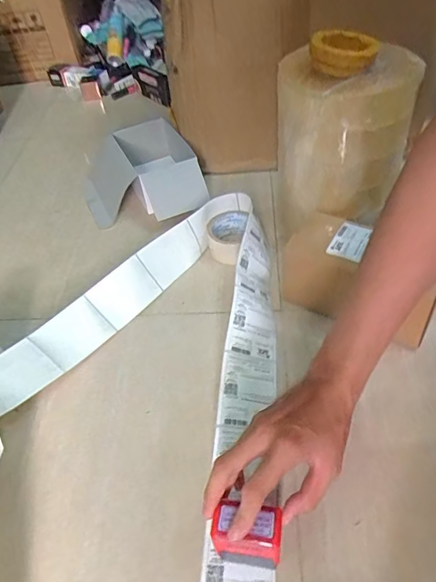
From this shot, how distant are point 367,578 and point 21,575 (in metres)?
0.36

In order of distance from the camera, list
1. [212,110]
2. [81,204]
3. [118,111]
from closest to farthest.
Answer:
1. [212,110]
2. [81,204]
3. [118,111]

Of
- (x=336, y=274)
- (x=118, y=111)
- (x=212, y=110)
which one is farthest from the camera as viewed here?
(x=118, y=111)

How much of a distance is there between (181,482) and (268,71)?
70.7 centimetres

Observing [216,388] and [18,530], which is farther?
[216,388]

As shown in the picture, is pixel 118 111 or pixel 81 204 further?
pixel 118 111

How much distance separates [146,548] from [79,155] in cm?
90.2

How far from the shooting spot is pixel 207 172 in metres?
0.96

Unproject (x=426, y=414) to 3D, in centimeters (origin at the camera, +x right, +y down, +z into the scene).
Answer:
(25.4, 15.0, 55.5)

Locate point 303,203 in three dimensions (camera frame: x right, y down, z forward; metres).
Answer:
(0.133, -0.135, 0.707)

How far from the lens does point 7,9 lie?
125.7 centimetres

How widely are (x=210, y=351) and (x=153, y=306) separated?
4.88 inches

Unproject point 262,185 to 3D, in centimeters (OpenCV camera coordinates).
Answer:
(9.6, -22.6, 97.7)

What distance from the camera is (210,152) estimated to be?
93.1 centimetres

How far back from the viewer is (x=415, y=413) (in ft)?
1.82

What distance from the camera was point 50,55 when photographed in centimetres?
141.7

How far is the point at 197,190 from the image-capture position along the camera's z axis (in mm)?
896

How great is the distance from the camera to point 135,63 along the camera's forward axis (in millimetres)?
1327

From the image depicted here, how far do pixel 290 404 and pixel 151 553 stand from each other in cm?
22.6

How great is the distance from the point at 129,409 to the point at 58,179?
2.013 ft

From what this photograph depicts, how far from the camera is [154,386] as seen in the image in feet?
2.07

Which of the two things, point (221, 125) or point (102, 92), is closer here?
point (221, 125)

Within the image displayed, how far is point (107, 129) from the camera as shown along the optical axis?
1.29m
